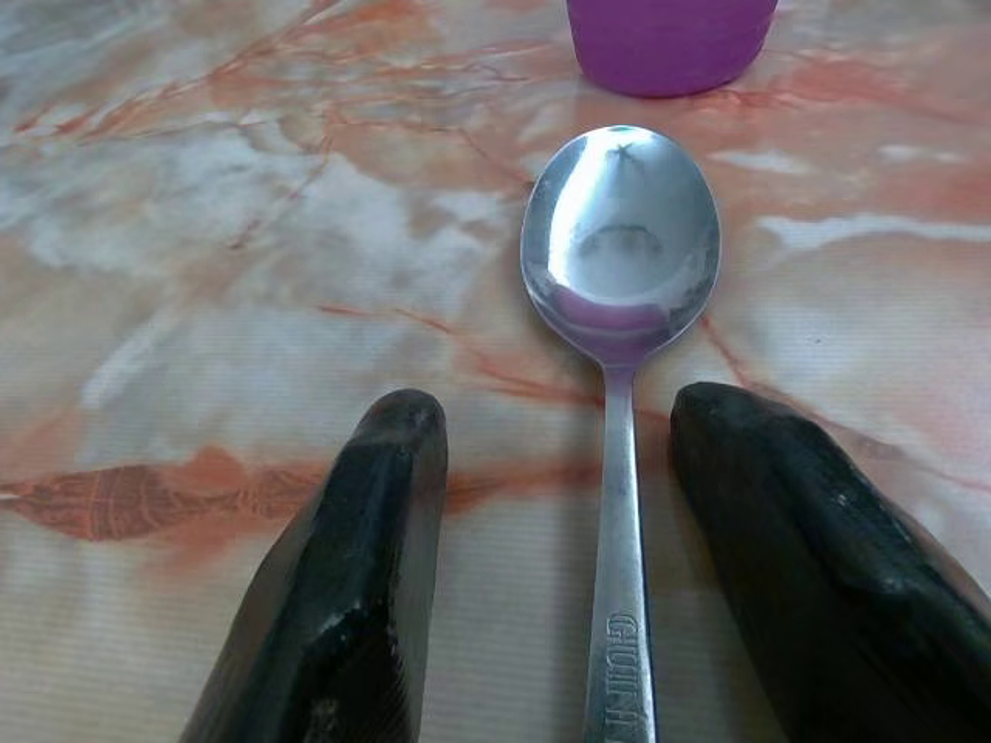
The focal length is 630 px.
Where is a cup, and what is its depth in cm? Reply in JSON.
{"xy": [671, 37], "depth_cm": 15.2}
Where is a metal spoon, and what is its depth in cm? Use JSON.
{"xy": [621, 234], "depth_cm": 13.1}
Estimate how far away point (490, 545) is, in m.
0.093
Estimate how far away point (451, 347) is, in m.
0.122
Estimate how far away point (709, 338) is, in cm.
11.3
